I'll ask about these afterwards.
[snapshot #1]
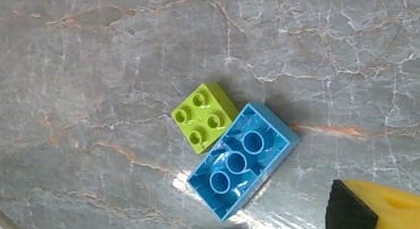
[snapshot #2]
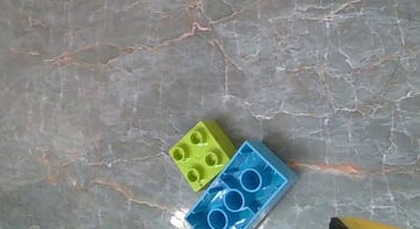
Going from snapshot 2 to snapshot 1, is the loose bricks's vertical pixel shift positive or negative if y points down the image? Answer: negative
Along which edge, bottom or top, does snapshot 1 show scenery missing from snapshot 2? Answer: bottom
